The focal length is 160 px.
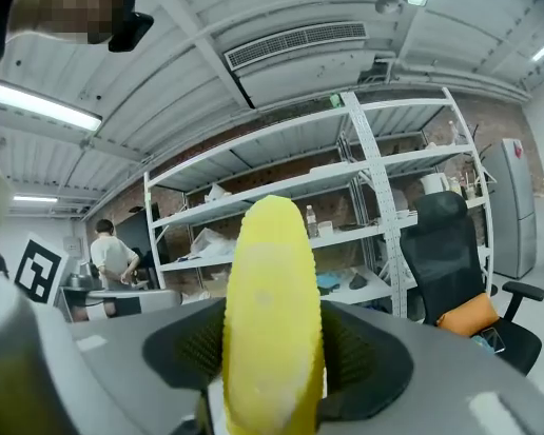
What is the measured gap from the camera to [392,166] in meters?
1.009

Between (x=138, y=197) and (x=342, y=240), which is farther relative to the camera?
(x=138, y=197)

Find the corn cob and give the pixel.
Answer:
[272,324]

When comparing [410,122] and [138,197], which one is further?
[138,197]

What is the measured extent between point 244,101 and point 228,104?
31.7cm

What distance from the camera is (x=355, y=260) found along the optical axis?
1385 millimetres

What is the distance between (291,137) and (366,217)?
950mm

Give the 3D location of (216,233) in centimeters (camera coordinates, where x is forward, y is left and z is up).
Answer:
(131.8, 47.5, -13.4)

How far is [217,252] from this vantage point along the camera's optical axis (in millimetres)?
1268

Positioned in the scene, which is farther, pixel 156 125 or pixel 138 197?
pixel 138 197

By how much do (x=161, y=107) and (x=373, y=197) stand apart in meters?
2.547

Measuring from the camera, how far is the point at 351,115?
2.866 feet

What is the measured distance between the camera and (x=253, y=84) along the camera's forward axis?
1.242 m

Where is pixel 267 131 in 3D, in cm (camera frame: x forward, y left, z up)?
(101.5, 3.4, 59.2)

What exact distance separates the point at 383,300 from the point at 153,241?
7.344ft

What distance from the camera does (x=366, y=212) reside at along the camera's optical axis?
4.312 ft

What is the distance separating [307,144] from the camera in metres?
1.360

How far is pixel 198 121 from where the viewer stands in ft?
6.290
